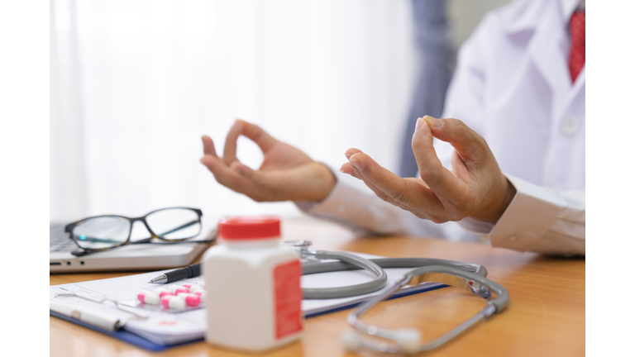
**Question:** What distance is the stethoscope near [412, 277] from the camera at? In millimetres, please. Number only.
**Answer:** 453

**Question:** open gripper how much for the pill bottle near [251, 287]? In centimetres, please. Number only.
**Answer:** 5.9

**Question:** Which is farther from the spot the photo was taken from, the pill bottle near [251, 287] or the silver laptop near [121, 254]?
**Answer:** silver laptop

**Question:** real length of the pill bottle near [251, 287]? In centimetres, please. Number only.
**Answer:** 8.5

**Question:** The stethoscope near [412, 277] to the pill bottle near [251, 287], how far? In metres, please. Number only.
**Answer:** 0.157

